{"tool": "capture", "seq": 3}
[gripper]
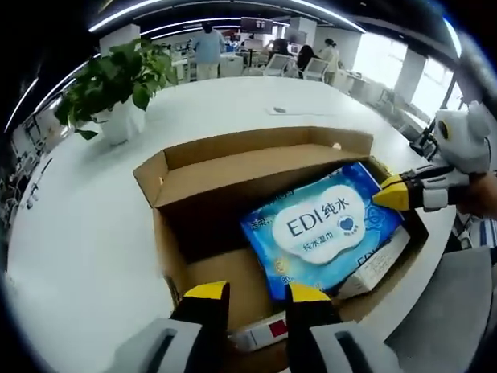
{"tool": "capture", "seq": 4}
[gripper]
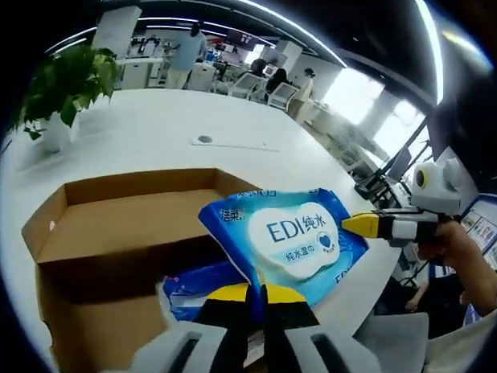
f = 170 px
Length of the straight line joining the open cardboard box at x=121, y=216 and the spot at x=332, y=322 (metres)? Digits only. 0.381
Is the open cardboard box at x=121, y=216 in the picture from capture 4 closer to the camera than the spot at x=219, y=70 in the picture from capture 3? yep
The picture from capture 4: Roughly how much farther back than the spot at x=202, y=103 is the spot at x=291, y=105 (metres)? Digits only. 2.446
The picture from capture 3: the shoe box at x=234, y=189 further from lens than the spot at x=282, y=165 nope
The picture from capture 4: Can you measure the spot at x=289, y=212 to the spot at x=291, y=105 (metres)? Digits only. 3.556
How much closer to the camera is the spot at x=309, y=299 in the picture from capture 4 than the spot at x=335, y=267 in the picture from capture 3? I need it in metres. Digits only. 0.024
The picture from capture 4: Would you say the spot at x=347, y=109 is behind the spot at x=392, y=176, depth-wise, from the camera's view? yep
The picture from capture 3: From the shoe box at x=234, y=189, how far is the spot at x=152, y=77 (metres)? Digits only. 0.417
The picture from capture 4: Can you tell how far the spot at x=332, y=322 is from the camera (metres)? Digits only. 0.205
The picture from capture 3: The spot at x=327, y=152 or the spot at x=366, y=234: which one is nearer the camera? spot at x=366, y=234
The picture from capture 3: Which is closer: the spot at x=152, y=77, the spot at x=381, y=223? spot at x=381, y=223
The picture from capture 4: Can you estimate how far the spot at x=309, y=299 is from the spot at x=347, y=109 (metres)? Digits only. 5.139
